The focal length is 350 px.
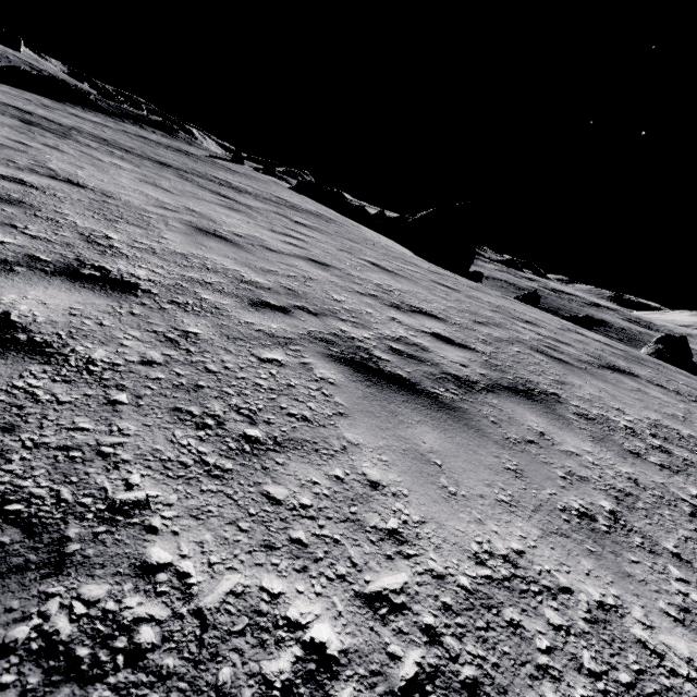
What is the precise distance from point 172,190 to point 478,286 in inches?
383

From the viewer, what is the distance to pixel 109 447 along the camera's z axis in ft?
4.47

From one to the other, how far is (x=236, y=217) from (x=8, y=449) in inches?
300

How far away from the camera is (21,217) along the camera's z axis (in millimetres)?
3283

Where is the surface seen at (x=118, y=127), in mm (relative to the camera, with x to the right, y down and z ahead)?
(-18031, -17264, 27281)

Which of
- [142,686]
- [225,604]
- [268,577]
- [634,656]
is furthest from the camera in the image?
[634,656]

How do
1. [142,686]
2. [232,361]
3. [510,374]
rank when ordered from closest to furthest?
1. [142,686]
2. [232,361]
3. [510,374]

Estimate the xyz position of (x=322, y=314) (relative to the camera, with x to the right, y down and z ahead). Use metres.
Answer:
(-0.28, -0.37, 3.75)

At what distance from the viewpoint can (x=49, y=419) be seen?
4.53 feet

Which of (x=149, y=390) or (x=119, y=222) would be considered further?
(x=119, y=222)

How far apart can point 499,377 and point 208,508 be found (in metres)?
3.34

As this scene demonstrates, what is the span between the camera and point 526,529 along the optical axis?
5.74ft

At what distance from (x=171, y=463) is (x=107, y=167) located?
9553mm

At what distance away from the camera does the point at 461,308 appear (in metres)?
6.83

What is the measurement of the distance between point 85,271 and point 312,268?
11.1 ft

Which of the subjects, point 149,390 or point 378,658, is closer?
point 378,658

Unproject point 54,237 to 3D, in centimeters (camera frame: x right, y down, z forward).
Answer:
(-262, -99, 311)

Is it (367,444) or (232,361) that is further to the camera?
(232,361)

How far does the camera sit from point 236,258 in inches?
182

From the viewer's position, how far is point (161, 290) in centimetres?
287

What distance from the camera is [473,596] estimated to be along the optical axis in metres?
1.31

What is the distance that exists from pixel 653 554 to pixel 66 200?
21.2ft

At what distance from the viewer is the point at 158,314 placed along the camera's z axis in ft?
8.13
